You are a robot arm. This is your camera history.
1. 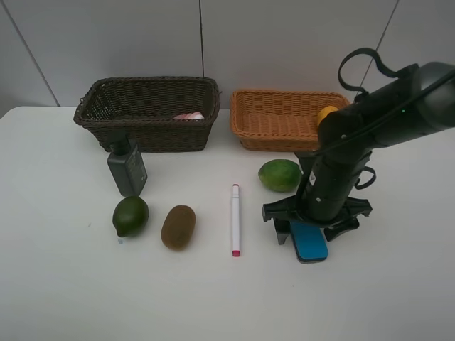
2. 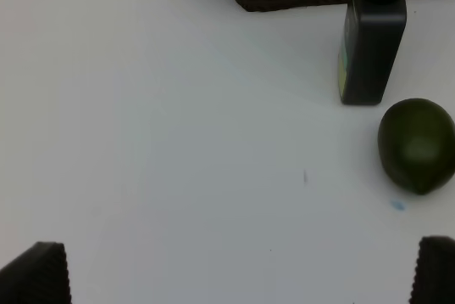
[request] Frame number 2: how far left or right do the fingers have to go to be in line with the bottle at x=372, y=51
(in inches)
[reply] right: 4.2
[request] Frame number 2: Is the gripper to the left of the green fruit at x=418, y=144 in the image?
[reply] Yes
